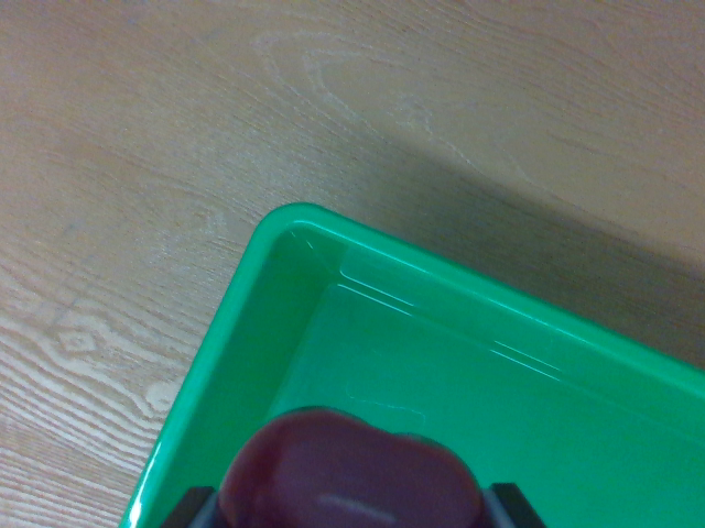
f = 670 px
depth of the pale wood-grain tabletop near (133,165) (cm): 47.4
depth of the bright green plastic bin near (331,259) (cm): 39.7
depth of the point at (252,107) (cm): 46.8
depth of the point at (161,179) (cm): 47.2
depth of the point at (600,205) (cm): 45.0
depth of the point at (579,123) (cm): 45.3
